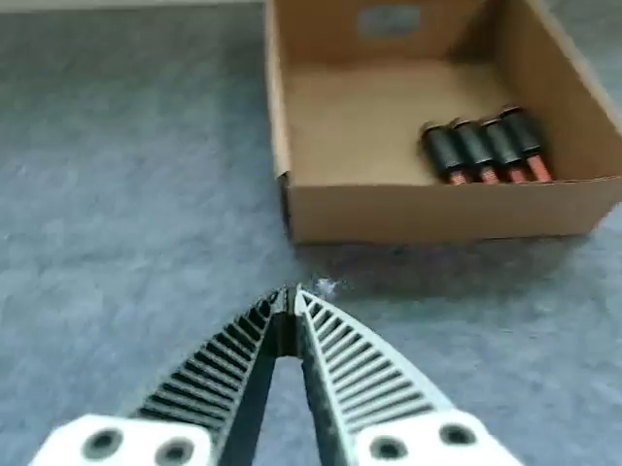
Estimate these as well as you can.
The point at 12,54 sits 367 mm from the camera.
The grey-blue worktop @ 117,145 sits 310 mm from the camera.
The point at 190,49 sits 365 mm from the camera.
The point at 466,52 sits 344 mm from the camera.
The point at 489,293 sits 244 mm from the camera.
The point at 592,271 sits 246 mm from the camera.
